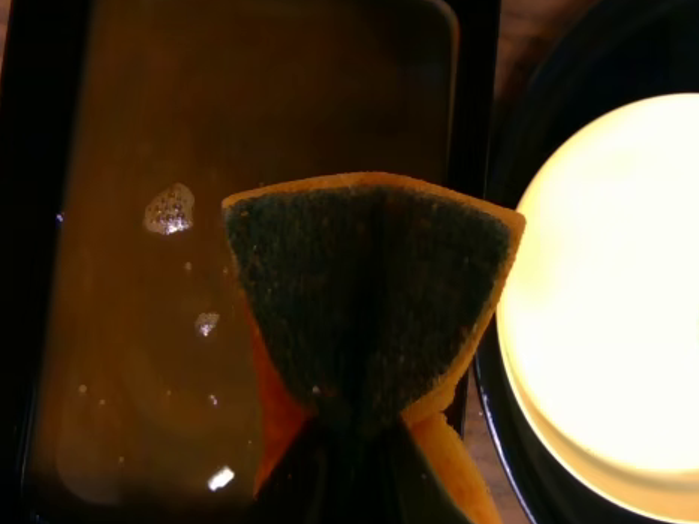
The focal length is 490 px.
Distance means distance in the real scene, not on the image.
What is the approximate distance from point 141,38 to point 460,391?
216 millimetres

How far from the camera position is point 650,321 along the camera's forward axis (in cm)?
22.0

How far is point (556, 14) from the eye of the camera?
0.231 meters

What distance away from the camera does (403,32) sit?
0.742 feet

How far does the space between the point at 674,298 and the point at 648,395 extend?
4.6 centimetres

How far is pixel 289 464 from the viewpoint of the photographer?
69 mm

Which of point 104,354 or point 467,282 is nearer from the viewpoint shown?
point 467,282

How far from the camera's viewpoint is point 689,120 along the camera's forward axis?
20.9 cm

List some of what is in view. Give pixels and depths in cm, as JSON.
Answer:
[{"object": "rectangular pan", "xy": [246, 139], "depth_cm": 22.2}]

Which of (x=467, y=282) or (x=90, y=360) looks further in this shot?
(x=90, y=360)

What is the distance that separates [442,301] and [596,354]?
16.9cm

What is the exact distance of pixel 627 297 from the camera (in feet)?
0.719

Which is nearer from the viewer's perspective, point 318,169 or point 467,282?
point 467,282

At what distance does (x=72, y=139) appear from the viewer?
0.218 meters

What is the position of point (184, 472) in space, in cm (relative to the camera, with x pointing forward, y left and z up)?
(21.5, 7.3, -9.3)

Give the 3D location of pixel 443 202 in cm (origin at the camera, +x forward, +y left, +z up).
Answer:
(8.3, -1.6, 1.0)

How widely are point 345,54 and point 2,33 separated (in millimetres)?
159

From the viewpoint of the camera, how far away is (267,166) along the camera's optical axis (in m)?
0.221
